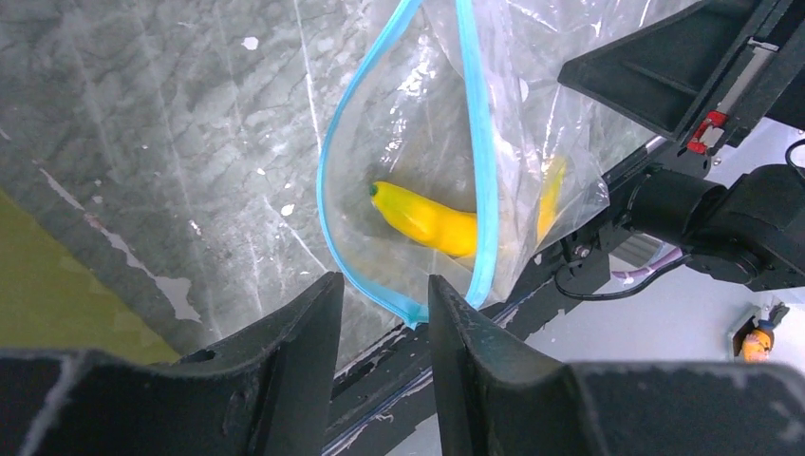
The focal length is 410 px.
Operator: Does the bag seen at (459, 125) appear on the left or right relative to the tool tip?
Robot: Right
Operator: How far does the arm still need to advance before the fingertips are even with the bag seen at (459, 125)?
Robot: 16 cm
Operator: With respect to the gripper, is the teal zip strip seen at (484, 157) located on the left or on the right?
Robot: Right
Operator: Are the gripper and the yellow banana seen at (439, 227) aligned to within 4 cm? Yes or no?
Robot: No
